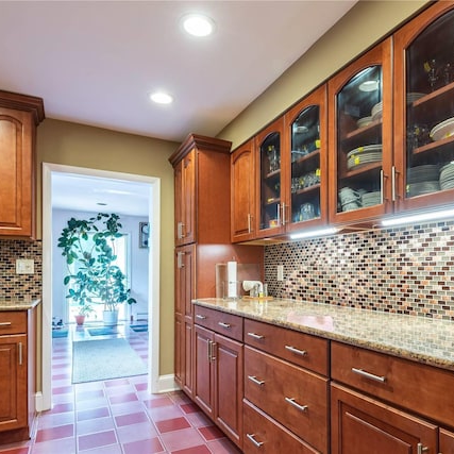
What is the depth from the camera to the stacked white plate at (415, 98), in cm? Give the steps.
Edges: (407, 103), (425, 94)
Real size parallel to the image plane ≈ 8.2 cm
Size in the image = √((425 − 407)² + (103 − 94)²) = 20 px
Focal length ≈ 370 px
Depth = focal length × real size / size in the image = 370 × 8.2 / 20 = 151.7 cm
